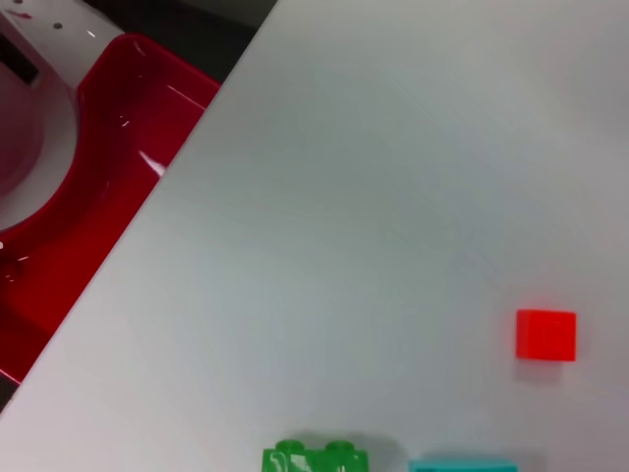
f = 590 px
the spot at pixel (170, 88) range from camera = 715 mm
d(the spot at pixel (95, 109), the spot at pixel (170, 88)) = 95 mm
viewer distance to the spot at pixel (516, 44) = 210 mm
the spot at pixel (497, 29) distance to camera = 211 mm
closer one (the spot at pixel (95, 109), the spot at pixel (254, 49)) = The spot at pixel (254, 49)
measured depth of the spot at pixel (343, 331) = 194 mm
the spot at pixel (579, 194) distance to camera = 204 mm
